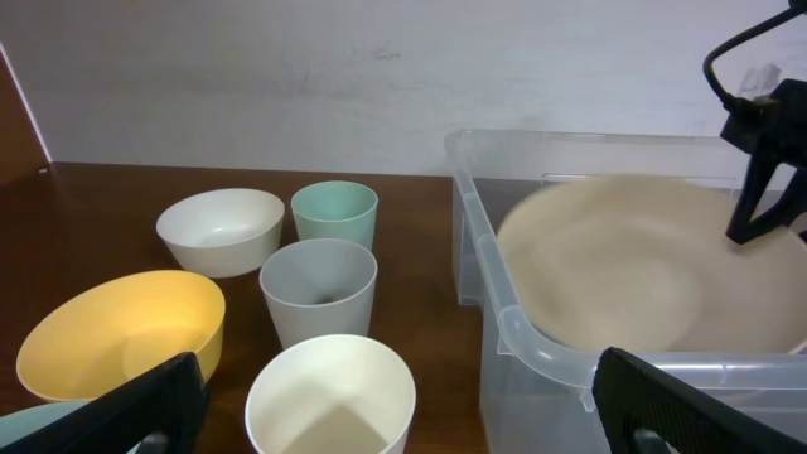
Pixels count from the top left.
The white bowl seen at [220, 226] and the white cup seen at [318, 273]: which one is farther from the gripper's fingertips? -> the white bowl
Would the container seen at [536, 401] be too far away for the gripper fingertips to reach if they can move at most 0.3 metres in a straight line? -> nope
